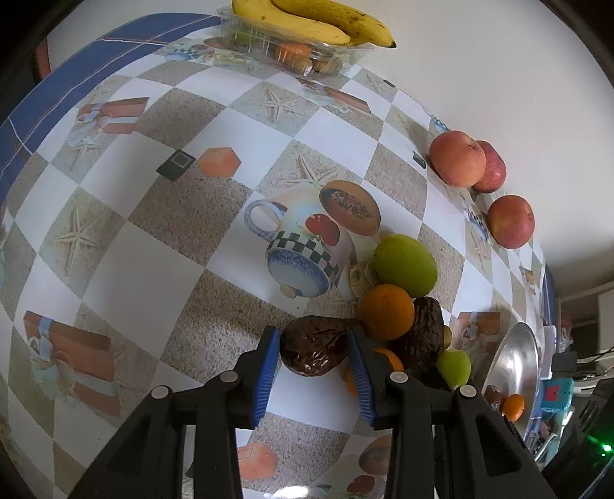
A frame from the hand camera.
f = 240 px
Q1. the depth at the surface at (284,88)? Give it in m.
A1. About 0.179 meters

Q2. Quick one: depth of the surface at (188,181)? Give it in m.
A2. About 0.132 meters

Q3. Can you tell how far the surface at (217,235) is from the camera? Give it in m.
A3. About 0.133 meters

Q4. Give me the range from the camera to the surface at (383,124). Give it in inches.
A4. About 8.6 inches

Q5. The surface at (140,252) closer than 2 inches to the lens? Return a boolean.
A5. False

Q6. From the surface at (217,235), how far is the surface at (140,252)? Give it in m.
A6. About 0.050 meters

